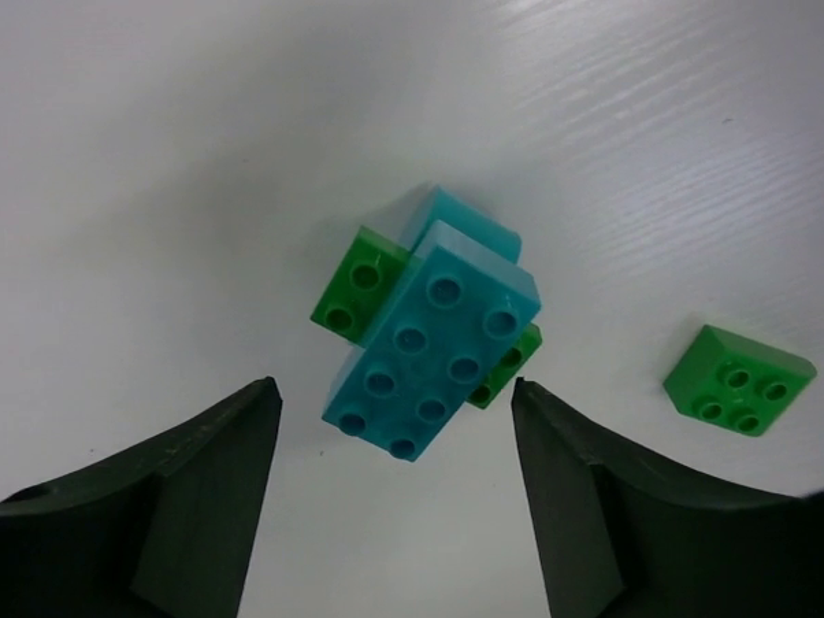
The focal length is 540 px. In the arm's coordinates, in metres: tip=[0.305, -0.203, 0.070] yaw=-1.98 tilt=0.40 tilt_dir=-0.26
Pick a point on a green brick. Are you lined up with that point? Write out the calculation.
Green brick: pixel (734, 381)
Where the gripper would land: (394, 390)
Error right in the picture: about 0.119 m
Error up in the picture: about -0.024 m
Picture right, in the arm's axes = (cos(yaw), sin(yaw)) = (cos(-1.98), sin(-1.98)) = (-0.398, -0.917)
Picture up, in the arm's axes = (-sin(yaw), cos(yaw)) = (0.917, -0.398)
Move = error right * picture right + error up * picture up = 0.119 * (-0.398, -0.917) + (-0.024) * (0.917, -0.398) = (-0.069, -0.100) m
New position = tip + move = (0.305, -0.203) + (-0.069, -0.100) = (0.236, -0.303) m
Distance to move = sqrt((-0.069)^2 + (-0.100)^2) = 0.121 m
Lined up (within 0.02 m)? 0.121 >= 0.02, so no
